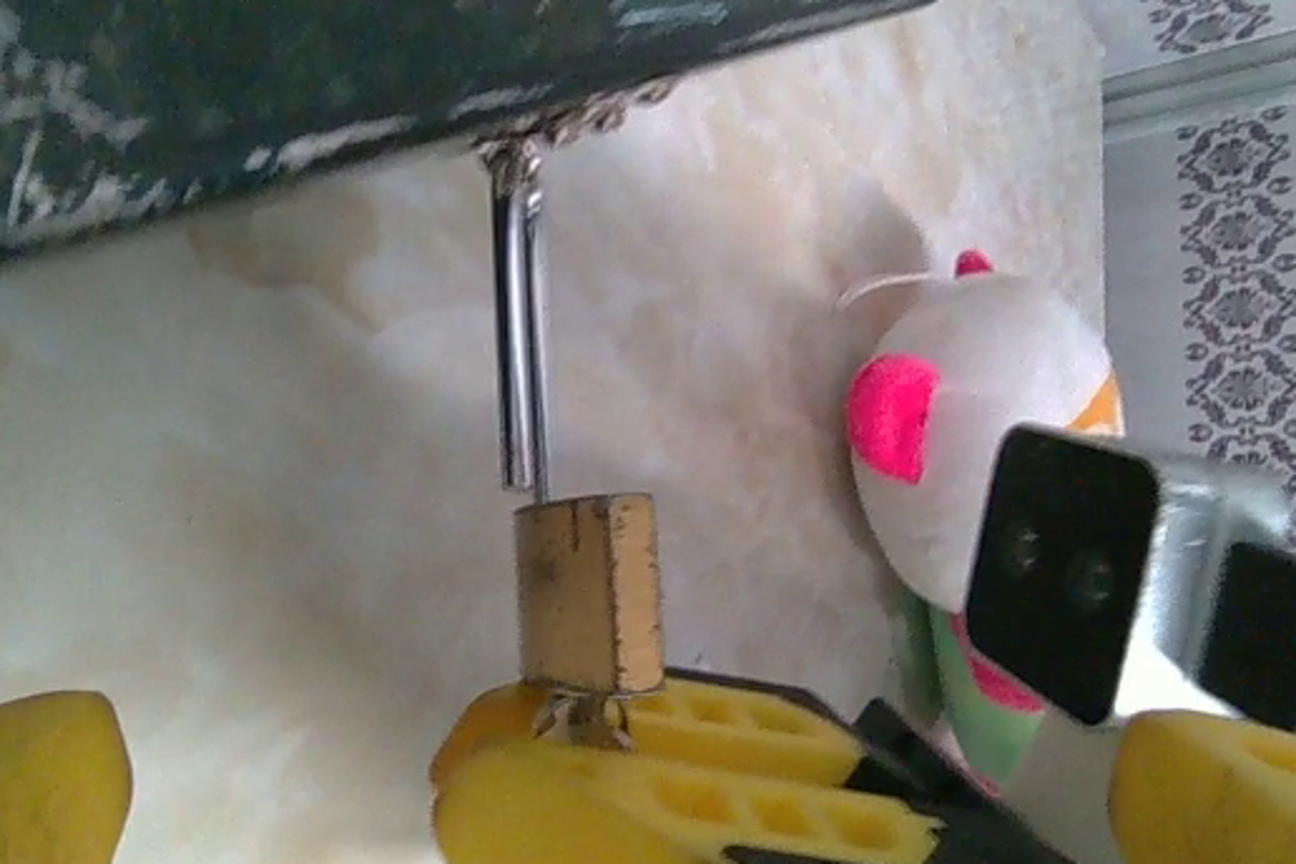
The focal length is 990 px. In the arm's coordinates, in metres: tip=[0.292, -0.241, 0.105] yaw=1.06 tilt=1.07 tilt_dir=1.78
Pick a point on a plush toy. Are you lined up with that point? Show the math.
Plush toy: pixel (988, 352)
Going straight down, the gripper lands at: (129, 676)
Gap right in the image: about 0.221 m
Gap up in the image: about 0.080 m
Image right, in the arm's axes = (cos(yaw), sin(yaw)) = (cos(1.06), sin(1.06)) = (0.489, 0.872)
Image up, in the arm's axes = (-sin(yaw), cos(yaw)) = (-0.872, 0.489)
Move = gap right * image right + gap up * image up = 0.221 * (0.489, 0.872) + 0.080 * (-0.872, 0.489) = (0.038, 0.232) m
New position = tip + move = (0.292, -0.241) + (0.038, 0.232) = (0.330, -0.009) m
Distance to move = sqrt(0.038^2 + 0.232^2) = 0.235 m
Lined up (within 0.02 m)? 0.235 >= 0.02, so no
